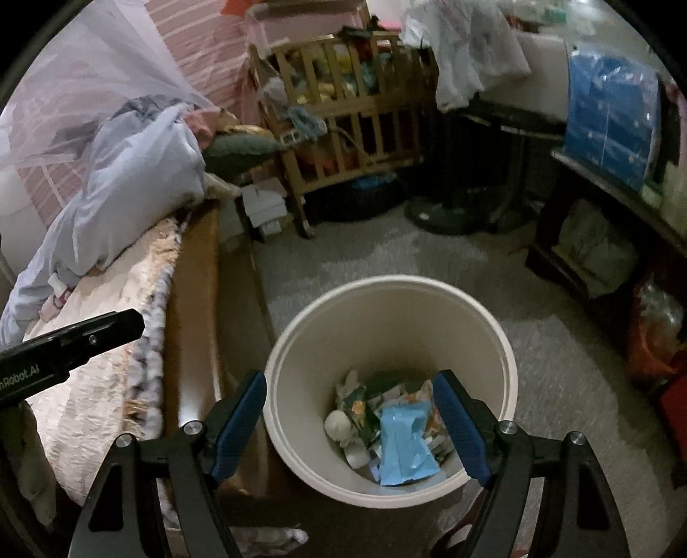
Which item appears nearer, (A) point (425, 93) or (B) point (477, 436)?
(B) point (477, 436)

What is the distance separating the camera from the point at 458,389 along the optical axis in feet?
0.320

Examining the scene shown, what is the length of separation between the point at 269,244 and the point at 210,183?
0.727 metres

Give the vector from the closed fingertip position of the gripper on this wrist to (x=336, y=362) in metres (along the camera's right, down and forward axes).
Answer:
(-0.015, 0.054, 0.271)

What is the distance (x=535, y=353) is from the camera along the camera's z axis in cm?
58.5

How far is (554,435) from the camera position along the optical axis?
428 millimetres

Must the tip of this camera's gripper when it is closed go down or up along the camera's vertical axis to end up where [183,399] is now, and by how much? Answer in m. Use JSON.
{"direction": "down", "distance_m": 0.042}

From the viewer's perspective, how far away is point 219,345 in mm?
225

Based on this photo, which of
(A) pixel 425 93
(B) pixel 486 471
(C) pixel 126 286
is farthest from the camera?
(A) pixel 425 93

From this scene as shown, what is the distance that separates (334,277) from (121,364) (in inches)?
30.81

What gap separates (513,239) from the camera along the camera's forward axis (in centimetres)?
91.1

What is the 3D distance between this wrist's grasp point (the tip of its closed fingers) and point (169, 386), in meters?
0.169

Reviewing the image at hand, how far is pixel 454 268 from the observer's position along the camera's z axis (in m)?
0.866

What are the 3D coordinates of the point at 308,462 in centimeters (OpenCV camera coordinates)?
(-3.6, 15.5, 22.4)

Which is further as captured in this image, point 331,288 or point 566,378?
point 331,288

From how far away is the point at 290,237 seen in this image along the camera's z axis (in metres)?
1.150

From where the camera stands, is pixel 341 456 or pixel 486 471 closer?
pixel 486 471

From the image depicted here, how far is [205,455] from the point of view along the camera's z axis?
0.063 meters

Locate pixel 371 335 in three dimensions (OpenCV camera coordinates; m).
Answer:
(0.038, 0.048, 0.399)

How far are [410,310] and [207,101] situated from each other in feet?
2.423

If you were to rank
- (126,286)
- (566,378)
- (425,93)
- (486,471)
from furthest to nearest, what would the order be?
(425,93)
(566,378)
(126,286)
(486,471)

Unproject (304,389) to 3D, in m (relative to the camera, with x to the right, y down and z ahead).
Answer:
(-0.057, 0.116, 0.346)

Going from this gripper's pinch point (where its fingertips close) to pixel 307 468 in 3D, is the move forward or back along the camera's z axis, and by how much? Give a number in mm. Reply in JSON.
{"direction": "forward", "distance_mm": 79}

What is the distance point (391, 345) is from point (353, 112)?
0.907 meters

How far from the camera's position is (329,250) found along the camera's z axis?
41.28 inches

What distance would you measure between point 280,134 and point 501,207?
92.8 centimetres
